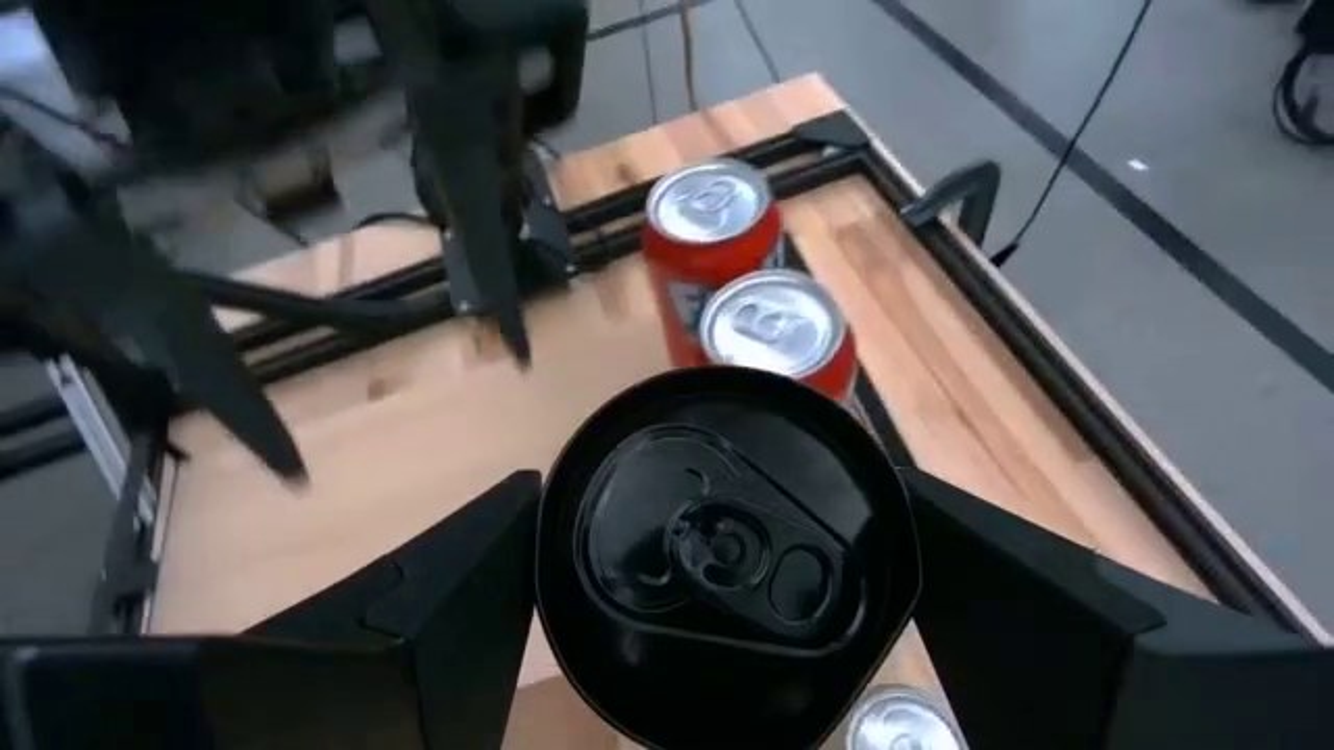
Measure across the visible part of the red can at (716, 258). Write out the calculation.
True span: about 6.2 cm
Edge pixels: (651, 276), (780, 242)
Apparent span = sqrt((780 - 651)^2 + (276 - 242)^2) = 133 px
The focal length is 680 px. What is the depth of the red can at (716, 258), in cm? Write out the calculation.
Distance = focal length * true span / apparent span = 680 * 6.2 / 133 = 31.7 cm
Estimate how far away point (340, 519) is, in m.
0.385
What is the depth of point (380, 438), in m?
0.413
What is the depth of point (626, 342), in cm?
42.6
